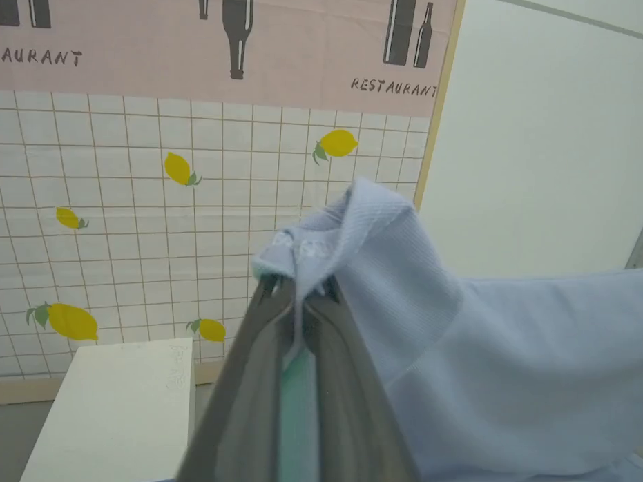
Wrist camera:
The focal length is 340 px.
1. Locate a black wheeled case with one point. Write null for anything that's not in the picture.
null
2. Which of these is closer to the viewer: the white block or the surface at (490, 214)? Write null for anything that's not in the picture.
the white block
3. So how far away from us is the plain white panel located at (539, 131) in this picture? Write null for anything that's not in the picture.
978 mm
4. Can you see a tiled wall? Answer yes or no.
yes
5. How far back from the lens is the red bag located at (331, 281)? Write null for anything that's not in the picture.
null
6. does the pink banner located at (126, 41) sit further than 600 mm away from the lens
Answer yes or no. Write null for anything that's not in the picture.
no
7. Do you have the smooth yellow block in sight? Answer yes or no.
no
